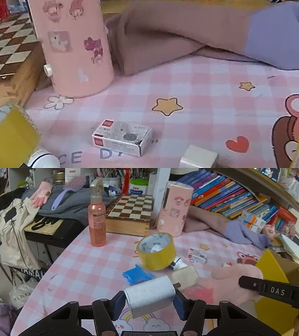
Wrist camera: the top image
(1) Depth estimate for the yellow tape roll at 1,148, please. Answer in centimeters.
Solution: Around 29 centimeters.
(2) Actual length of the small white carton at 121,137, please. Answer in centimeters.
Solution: About 6 centimeters.
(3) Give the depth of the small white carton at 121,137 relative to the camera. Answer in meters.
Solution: About 0.33 meters from the camera.
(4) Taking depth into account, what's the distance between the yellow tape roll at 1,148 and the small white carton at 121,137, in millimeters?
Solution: Around 118 millimeters, point to point.
